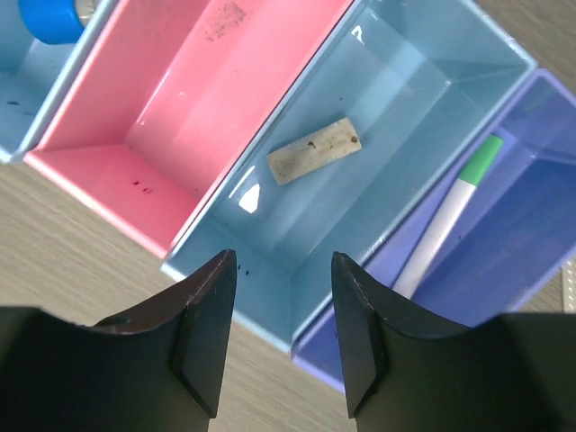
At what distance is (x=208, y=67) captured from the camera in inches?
8.14

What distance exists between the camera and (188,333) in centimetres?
7.7

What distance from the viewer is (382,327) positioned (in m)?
0.071

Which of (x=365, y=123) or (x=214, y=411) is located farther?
(x=365, y=123)

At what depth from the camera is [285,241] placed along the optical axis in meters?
0.234

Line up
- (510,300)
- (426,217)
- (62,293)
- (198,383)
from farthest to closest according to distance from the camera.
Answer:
(62,293) > (426,217) > (510,300) > (198,383)

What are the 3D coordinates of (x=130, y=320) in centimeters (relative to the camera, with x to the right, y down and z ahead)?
(-3.2, 2.1, 7.1)

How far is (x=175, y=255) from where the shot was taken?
6.62 inches

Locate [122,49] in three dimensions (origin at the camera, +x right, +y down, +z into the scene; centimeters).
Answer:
(-7.4, -7.4, 15.6)

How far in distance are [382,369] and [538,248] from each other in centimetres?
15.1

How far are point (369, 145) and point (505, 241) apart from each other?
9.5 centimetres

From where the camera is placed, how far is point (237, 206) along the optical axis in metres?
0.227

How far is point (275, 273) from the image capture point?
229mm

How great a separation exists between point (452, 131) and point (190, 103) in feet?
0.483

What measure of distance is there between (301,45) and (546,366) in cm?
20.4

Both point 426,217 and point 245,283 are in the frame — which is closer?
point 245,283

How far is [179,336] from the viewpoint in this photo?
0.237 ft
